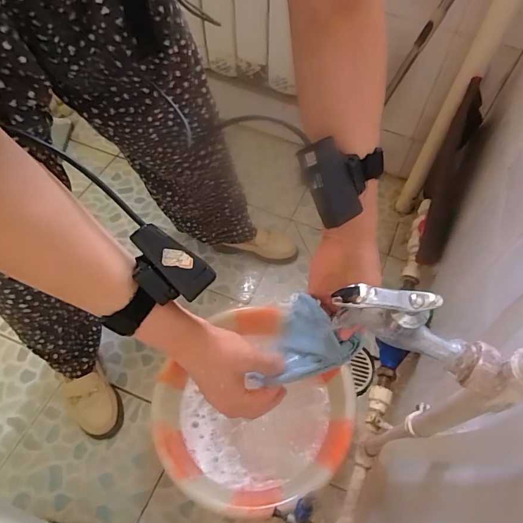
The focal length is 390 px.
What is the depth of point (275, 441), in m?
0.737
